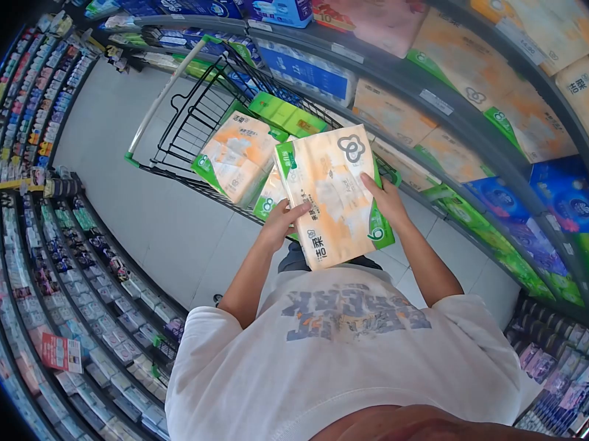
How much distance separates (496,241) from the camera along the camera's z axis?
0.94 metres

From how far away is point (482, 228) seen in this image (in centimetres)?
97.1

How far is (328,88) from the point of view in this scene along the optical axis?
778mm

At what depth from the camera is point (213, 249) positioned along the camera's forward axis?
1585 mm

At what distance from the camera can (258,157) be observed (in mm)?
680

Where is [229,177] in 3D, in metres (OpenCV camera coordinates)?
(-0.213, -0.139, 0.708)

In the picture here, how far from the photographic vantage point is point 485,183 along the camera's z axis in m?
0.64

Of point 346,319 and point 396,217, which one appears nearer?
point 346,319

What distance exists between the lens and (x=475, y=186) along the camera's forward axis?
0.71 meters

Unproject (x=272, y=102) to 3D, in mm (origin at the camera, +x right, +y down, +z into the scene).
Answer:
(-91, -442, 765)

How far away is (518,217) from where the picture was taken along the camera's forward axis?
57.2 centimetres

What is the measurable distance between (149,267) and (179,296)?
0.38 metres

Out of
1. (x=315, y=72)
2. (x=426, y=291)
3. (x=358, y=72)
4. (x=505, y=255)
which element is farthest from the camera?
(x=505, y=255)

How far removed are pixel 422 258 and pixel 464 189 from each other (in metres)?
0.70

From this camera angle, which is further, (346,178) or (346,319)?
(346,178)

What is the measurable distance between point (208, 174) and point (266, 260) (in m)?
0.45

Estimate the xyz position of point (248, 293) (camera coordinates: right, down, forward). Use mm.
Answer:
(-88, 137, 409)

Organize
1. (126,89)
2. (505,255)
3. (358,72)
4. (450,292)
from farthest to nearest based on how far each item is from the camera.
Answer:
1. (126,89)
2. (505,255)
3. (358,72)
4. (450,292)

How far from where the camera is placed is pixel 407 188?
4.125ft

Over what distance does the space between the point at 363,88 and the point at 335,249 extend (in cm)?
56.6

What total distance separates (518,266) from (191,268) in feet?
7.95

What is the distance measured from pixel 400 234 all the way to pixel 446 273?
0.12m
